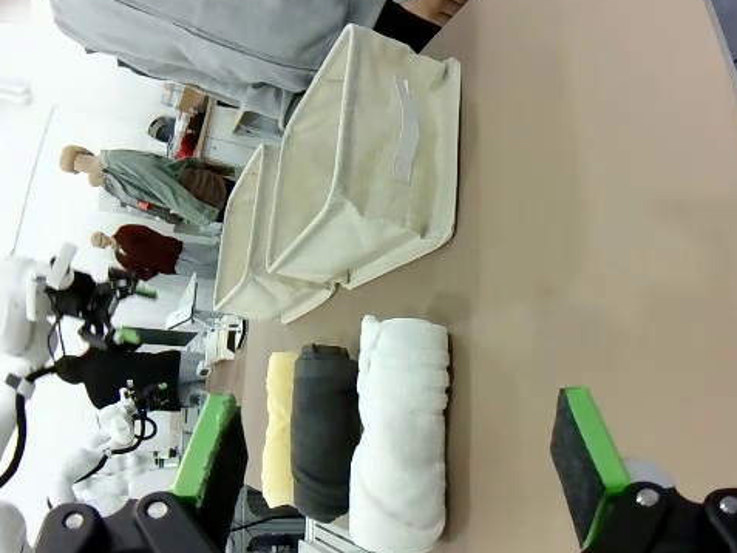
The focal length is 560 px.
In camera coordinates, pixel (x=44, y=105) has a depth of 188.0 inches.
In camera coordinates, the white towel at (x=400, y=436) has a depth of 18.3 inches.
In camera coordinates, pixel (x=226, y=278) has a depth of 40.1 inches.
In camera coordinates, pixel (x=538, y=371) has a depth of 16.0 inches.
